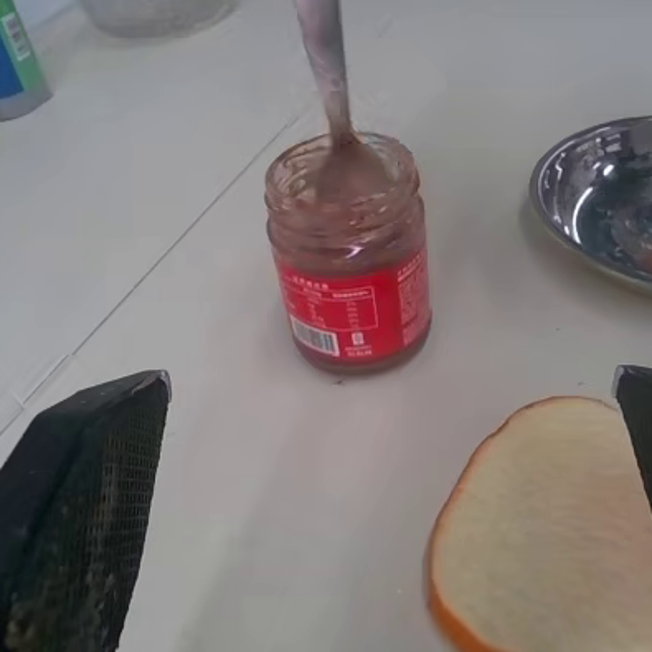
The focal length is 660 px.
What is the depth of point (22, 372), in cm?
28.8
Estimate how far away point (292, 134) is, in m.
0.413
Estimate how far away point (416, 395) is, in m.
0.245
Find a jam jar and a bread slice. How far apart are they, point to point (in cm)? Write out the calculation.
Jam jar: pixel (345, 225), depth: about 21.0 cm
Bread slice: pixel (550, 583), depth: about 17.7 cm
Offset in the image plane: about 11.7 cm
Depth offset = 21.0 - 17.7 = 3.3 cm
Straight-line distance = sqrt(offset in the image plane^2 + depth offset^2) = sqrt(11.7^2 + 3.3^2) = 12.2 cm
